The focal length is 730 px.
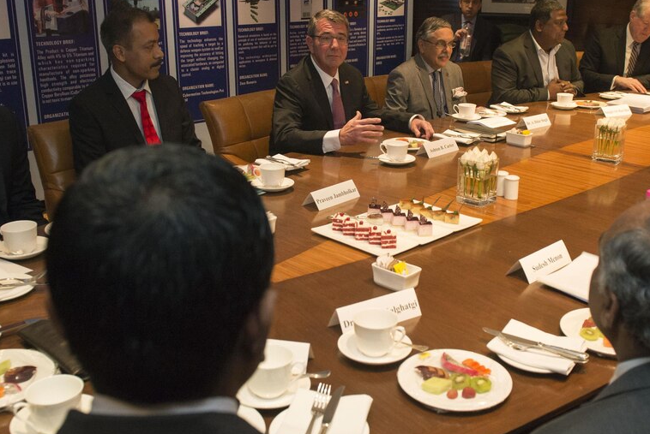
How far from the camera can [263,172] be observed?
115 inches

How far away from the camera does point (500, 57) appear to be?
17.1 ft

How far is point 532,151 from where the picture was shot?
12.0 ft

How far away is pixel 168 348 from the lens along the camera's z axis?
0.69m

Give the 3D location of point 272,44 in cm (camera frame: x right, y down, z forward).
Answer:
(-42, -139, 589)

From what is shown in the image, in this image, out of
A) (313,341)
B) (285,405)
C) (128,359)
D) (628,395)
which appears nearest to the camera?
(128,359)

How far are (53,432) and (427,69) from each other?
149 inches

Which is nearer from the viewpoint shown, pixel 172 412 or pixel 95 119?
pixel 172 412

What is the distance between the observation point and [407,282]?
2008 mm

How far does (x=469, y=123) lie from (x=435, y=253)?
1949 millimetres

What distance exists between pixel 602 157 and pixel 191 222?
3138 mm

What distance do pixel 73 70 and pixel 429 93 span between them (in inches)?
91.7

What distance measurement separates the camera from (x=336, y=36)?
406 cm

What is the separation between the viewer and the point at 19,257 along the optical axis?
2223 mm

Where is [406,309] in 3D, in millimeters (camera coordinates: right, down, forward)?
(210, 240, 1881)

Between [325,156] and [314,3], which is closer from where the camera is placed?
[325,156]

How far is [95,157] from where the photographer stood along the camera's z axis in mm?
3521

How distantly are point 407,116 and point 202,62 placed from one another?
80.3 inches

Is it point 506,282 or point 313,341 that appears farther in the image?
point 506,282

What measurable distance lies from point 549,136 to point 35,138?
2658mm

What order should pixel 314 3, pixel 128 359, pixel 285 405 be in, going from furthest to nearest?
1. pixel 314 3
2. pixel 285 405
3. pixel 128 359

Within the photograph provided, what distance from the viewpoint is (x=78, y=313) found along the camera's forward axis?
27.8 inches

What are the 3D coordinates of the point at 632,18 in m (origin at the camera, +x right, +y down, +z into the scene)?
(2.49, -1.61, 5.92)
